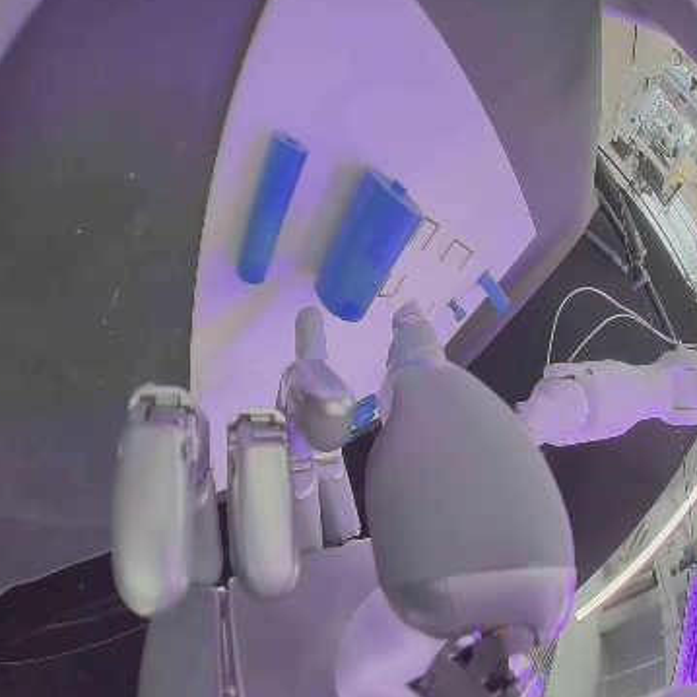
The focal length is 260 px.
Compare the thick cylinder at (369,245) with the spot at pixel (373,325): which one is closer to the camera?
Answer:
thick cylinder at (369,245)
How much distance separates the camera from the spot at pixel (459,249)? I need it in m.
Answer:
0.18
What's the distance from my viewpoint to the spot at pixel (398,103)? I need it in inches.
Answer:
4
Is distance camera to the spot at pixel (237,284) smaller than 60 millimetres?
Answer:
nope
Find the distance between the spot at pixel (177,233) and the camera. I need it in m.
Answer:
0.09
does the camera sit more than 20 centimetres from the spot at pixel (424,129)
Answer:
nope
